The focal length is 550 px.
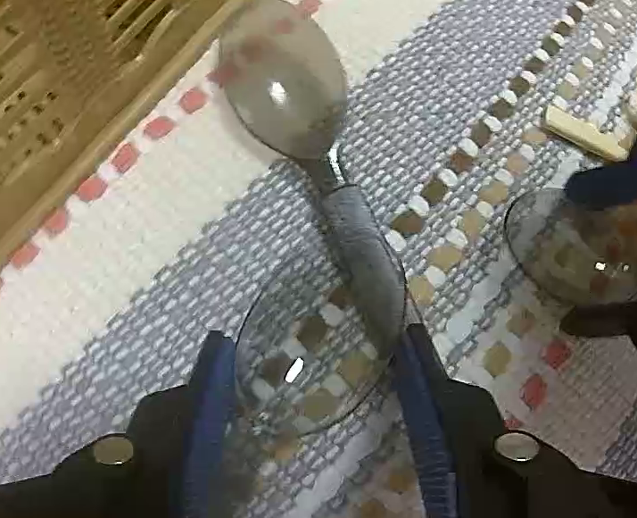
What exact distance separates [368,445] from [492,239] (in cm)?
6.6

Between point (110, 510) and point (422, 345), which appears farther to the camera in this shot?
point (422, 345)

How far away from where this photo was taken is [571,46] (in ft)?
0.57

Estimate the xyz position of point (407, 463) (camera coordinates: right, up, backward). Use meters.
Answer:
(0.022, -0.051, -0.130)

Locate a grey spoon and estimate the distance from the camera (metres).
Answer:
[286,93], 0.143 metres

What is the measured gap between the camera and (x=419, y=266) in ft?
0.47

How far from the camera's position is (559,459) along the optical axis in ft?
0.26

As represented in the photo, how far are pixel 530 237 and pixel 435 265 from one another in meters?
0.03

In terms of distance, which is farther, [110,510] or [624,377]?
[624,377]

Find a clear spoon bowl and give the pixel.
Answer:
[310, 379]

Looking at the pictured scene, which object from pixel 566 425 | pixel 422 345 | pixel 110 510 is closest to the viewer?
pixel 110 510

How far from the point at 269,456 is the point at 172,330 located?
0.04m

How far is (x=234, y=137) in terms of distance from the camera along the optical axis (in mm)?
150

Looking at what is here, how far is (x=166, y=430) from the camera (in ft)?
0.30

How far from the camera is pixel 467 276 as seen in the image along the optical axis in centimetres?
14.5

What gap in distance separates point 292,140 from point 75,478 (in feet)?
0.33

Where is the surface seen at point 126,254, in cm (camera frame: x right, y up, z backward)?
(-5.0, 0.1, -13.7)

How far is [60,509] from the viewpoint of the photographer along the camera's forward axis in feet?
0.22

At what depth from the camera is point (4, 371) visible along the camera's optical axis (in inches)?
4.89
